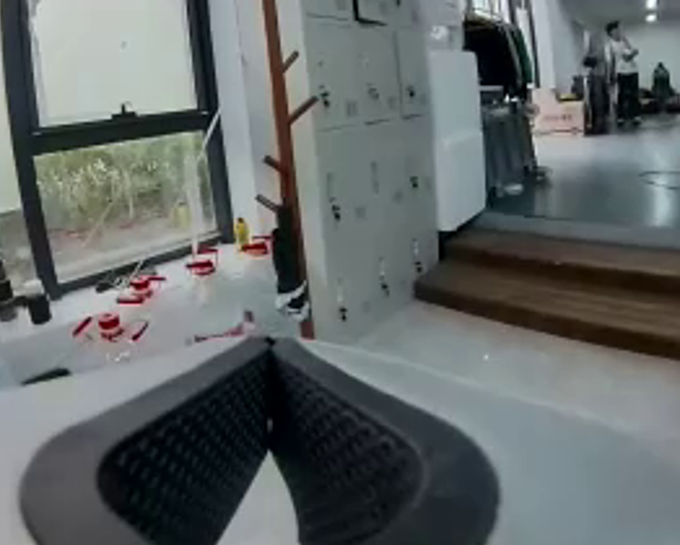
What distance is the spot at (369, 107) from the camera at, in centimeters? 157.9 centimeters
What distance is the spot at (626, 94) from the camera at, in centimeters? 507.3 centimeters
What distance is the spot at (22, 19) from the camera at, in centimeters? 99.3 centimeters
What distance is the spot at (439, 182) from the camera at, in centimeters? 212.6 centimeters
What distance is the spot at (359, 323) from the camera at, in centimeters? 183.8 centimeters
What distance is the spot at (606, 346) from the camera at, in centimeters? 158.3 centimeters
